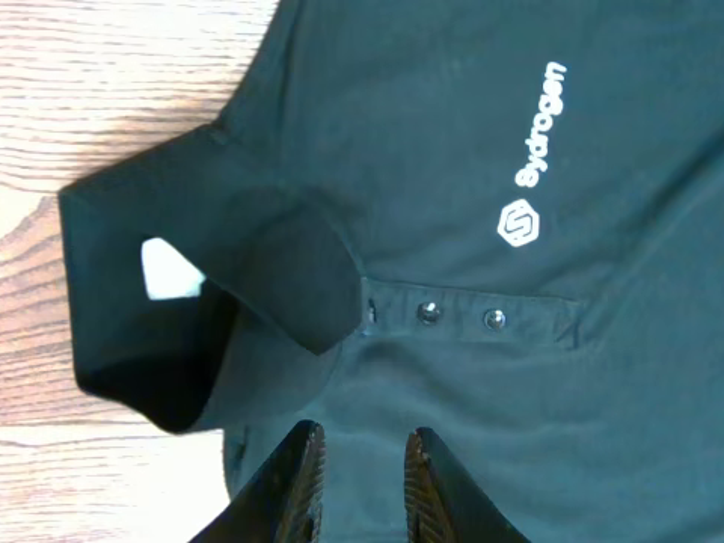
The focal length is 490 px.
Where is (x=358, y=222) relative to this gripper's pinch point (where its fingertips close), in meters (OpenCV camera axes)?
(-0.002, -0.060, 0.164)

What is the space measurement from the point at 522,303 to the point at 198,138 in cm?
19.5

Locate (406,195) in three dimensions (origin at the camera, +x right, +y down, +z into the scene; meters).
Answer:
(0.024, -0.040, 0.258)

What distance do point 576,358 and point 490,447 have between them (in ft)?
0.250

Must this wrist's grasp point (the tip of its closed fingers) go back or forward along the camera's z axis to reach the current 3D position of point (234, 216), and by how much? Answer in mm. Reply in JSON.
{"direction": "forward", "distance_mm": 151}

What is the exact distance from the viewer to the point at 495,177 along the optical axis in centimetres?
26.2

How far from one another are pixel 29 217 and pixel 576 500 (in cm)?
36.3

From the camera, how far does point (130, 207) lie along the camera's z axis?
23.2cm

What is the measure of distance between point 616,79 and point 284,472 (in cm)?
27.1

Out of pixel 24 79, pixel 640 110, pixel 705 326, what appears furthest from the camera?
pixel 705 326

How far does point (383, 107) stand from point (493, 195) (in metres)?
0.075

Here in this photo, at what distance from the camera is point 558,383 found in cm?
29.8

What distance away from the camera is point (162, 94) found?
0.758 ft

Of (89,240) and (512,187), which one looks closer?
(89,240)

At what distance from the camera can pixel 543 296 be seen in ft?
0.926

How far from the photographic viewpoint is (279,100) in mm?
239

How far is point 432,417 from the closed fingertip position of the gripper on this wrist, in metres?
0.209

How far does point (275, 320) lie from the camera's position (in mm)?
222

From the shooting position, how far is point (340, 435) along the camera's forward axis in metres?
0.289

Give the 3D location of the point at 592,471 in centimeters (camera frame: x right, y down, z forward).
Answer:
(15.1, 13.2, 31.8)

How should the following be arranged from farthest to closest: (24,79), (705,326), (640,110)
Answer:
(705,326)
(640,110)
(24,79)

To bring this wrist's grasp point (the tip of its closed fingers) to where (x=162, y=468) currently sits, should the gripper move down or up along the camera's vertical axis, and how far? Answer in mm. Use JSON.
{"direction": "down", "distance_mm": 79}

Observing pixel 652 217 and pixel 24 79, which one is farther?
pixel 652 217

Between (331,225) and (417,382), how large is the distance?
0.105 metres

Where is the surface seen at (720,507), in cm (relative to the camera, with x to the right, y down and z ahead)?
(25.4, 16.7, 34.0)

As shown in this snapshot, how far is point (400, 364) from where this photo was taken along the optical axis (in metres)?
0.282
